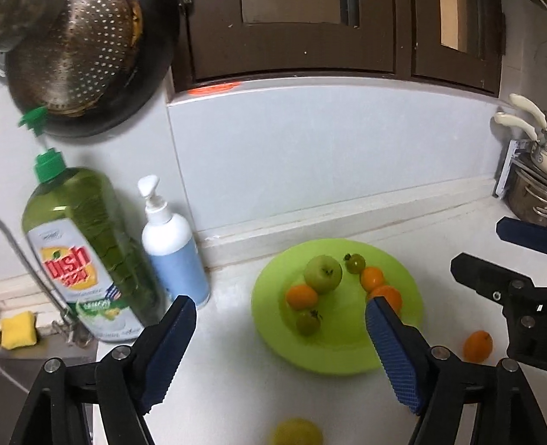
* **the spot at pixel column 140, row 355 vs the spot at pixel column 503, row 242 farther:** the spot at pixel column 503, row 242
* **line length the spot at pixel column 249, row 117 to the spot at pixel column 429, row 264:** 351 millimetres
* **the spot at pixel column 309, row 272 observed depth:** 330 millimetres
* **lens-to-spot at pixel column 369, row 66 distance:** 371 millimetres
